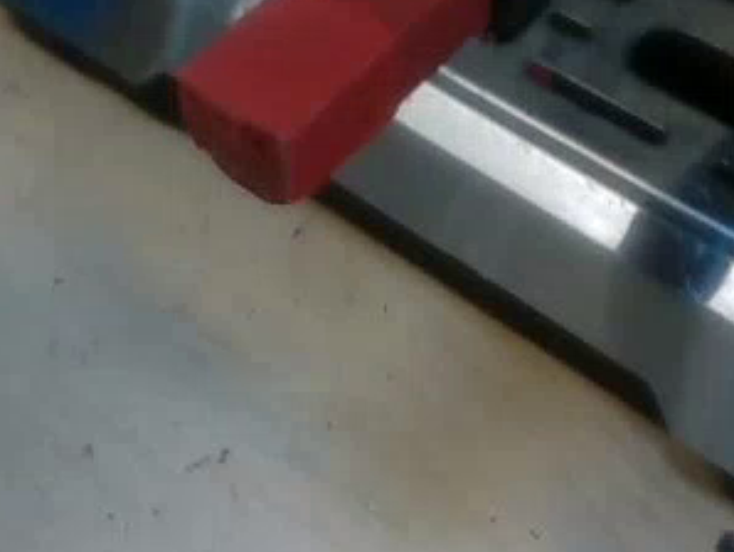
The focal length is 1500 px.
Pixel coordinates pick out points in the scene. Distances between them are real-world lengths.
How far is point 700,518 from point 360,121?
0.162 m

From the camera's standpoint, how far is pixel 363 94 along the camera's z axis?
210 millimetres

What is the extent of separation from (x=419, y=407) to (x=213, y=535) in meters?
0.058

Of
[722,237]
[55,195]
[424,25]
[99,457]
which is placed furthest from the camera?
[55,195]

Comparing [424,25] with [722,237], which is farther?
[722,237]

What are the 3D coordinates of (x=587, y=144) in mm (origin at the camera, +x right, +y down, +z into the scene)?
(47, -28, 330)

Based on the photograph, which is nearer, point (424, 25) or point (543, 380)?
point (424, 25)

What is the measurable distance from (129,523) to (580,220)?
4.76 inches

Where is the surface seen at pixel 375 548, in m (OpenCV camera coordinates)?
(0.002, 0.061, 0.332)

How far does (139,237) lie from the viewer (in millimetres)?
390

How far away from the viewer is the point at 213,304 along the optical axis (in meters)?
0.376

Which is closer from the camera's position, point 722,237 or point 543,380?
point 722,237

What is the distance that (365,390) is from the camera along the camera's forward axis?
0.359 metres

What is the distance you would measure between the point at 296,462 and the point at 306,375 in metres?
0.024

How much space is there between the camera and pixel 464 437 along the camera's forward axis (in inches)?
13.77

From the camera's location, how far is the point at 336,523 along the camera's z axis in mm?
337

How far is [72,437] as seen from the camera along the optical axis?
13.87 inches

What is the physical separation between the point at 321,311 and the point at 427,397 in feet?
0.120

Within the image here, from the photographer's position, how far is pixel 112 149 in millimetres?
409

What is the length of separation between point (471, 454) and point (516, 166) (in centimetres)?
6.7

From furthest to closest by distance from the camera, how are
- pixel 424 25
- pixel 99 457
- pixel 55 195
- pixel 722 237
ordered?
1. pixel 55 195
2. pixel 99 457
3. pixel 722 237
4. pixel 424 25

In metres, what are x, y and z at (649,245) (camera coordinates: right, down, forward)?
(0.058, -0.006, 0.317)

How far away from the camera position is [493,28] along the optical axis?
0.756 ft
